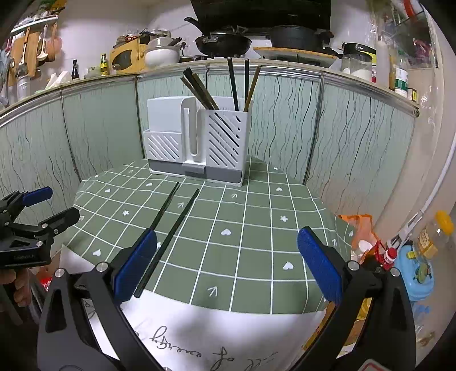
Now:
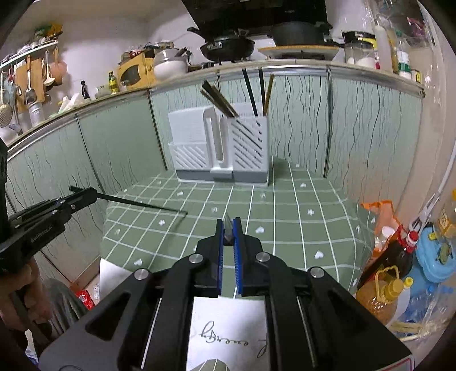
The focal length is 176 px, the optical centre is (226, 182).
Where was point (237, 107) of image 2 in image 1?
[218, 100]
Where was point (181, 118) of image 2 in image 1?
[159, 105]
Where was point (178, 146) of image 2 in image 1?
[153, 135]
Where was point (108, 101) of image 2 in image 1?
[95, 82]
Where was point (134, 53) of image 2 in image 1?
[129, 38]
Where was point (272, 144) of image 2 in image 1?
[252, 144]
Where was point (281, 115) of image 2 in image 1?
[266, 116]
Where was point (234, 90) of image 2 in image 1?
[222, 85]
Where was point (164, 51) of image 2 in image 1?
[158, 39]
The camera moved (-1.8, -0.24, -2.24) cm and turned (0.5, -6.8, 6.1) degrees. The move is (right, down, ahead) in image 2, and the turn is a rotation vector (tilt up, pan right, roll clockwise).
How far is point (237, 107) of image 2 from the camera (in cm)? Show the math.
Match in image 1: (218, 100)
Lens distortion: too large to triangulate
Estimated depth ≈ 39.9 cm
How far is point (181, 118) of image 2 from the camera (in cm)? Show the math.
Match in image 1: (159, 105)
Lens distortion: too large to triangulate
Estimated depth ≈ 39.2 cm
